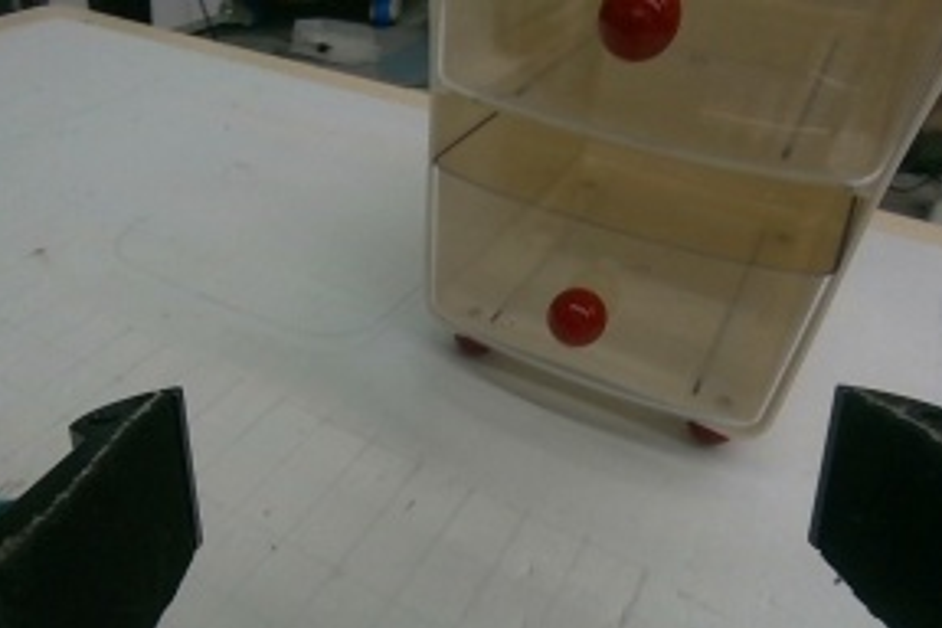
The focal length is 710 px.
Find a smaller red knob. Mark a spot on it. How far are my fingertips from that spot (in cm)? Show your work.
Where the fingertips would meet: at (483, 433), depth ≈ 11.2 cm
Smaller red knob: at (574, 309), depth ≈ 20.4 cm
Forward = object depth - fingertip depth = 20.4 - 11.2 = 9.2 cm
Right of the fingertips ≈ 3.3 cm
Down from the fingertips ≈ -3.0 cm
Distance = sqrt(forward^2 + right^2 + down^2) = sqrt(9.2^2 + 3.3^2 + (-3.0)^2) = 10.2 cm
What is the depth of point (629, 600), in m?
0.199
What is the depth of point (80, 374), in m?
0.262
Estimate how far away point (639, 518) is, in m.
0.220
